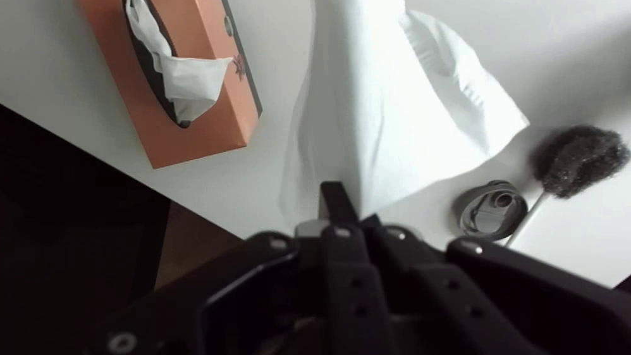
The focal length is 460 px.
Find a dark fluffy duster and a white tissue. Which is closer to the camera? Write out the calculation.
Dark fluffy duster: pixel (584, 154), depth: about 52.2 cm
White tissue: pixel (194, 74), depth: about 42.4 cm
Depths: 42.4 < 52.2
Closer: white tissue
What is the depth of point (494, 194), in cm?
59.5
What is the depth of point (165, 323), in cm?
9.1
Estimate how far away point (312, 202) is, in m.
0.18
